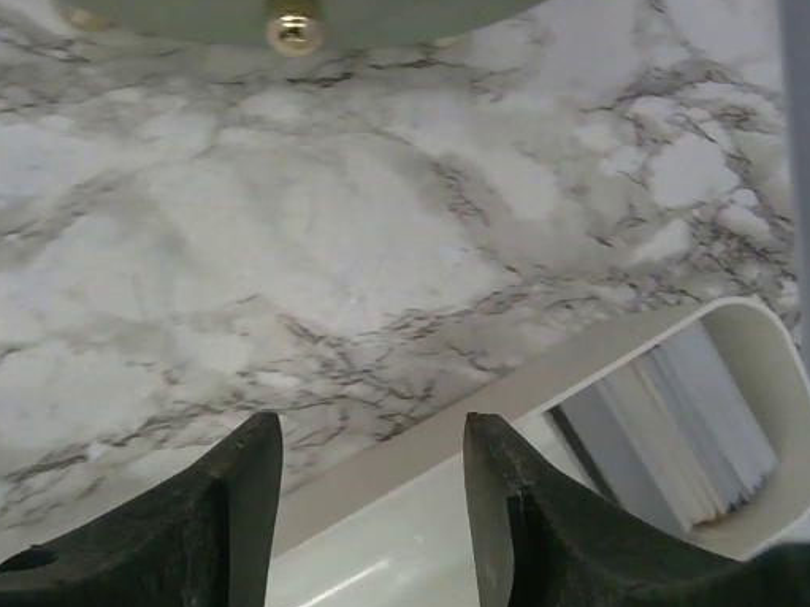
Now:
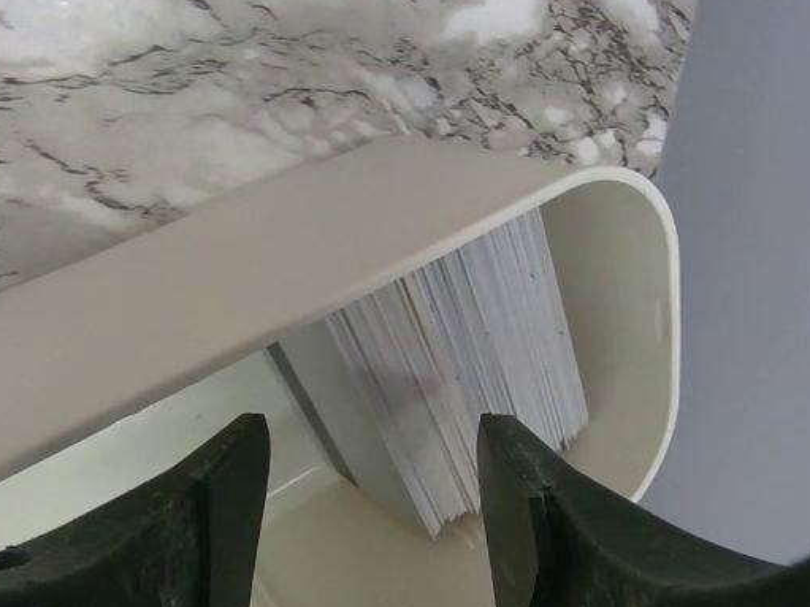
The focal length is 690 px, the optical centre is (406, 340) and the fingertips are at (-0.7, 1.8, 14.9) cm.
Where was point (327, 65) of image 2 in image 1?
[574, 287]
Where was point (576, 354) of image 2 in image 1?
[753, 413]
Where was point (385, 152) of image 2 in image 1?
[610, 324]
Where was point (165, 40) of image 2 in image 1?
[499, 288]
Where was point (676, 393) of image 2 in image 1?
out of view
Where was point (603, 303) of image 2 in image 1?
[761, 380]
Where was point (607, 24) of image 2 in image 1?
[733, 234]
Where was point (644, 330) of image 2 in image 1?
[793, 393]
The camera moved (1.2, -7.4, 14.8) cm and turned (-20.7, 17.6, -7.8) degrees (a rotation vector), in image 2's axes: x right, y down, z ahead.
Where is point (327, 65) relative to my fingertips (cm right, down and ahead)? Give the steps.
In image 1: (574, 287)
Lens distortion: small
Corrected for the turn = (574, 287) rotated by (20.7, -17.6, 7.8) degrees = (387, 33)
Parallax in x = 387 − 327 = 60 px
Pixels from centre = 387 − 406 = -19 px
Depth = (focal length × move right − pixels from centre × move ahead) ÷ parallax = (690 × 1.2 − (-19) × 14.8) ÷ 60 = (828 − (-281.2)) ÷ 60 = 1109.2 ÷ 60 = 18.5 cm
Right of the camera = (x − centre x) × depth ÷ focal length = (327 − 406) × 18.5 ÷ 690 = -2.1 cm
Down from the camera = (y − centre y) × depth ÷ focal length = (65 − 340) × 18.5 ÷ 690 = -7.4 cm
Offset = (right, down, depth) − fingertips = (-2.1, -7.4, 18.5) − (-0.7, 1.8, 14.9) = (-1.4, -9.2, 3.6) cm
Would the fingertips close on that exact spot? no
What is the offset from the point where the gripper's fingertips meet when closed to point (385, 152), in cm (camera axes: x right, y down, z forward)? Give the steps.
In image 1: (610, 324)
Lens distortion: small
Corrected for the turn = (610, 324) rotated by (20.7, -17.6, 7.8) degrees = (415, 81)
Parallax in y = 81 − 152 = -71 px
Pixels from centre = 81 − 340 = -259 px
Depth = (focal length × move down − pixels from centre × move ahead) ÷ parallax = (690 × (-7.4) − (-259) × 14.8) ÷ (-71) = (-5106 − (-3833.2)) ÷ (-71) = -1272.8 ÷ (-71) = 17.9 cm
Right of the camera = (x − centre x) × depth ÷ focal length = (385 − 406) × 17.9 ÷ 690 = -0.5 cm
Down from the camera = (y − centre y) × depth ÷ focal length = (152 − 340) × 17.9 ÷ 690 = -4.9 cm
Offset = (right, down, depth) − fingertips = (-0.5, -4.9, 17.9) − (-0.7, 1.8, 14.9) = (0.2, -6.7, 3.0) cm
Would the fingertips close on that exact spot? no
